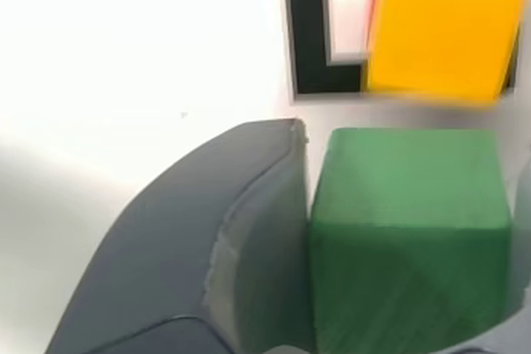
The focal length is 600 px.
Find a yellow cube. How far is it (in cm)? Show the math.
Position in the image: (450, 6)
Edge pixels: (375, 15), (515, 33)
Span in pixels = sqrt((515 - 375)^2 + (33 - 15)^2) = 141 px
True span ≈ 4.1 cm
Depth = focal length * true span / span in pixels = 600 * 4.1 / 141 = 17.4 cm
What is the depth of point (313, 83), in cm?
27.1
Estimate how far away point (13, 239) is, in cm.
33.0
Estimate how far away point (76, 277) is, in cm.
34.0
